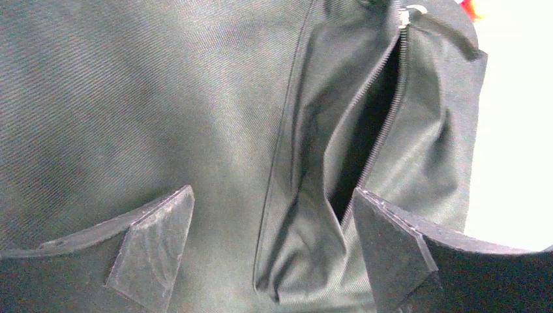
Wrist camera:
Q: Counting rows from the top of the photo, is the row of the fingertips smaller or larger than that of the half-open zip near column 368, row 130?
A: larger
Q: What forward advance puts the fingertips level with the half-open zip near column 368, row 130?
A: 62 millimetres
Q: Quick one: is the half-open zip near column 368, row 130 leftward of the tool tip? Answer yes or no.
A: no
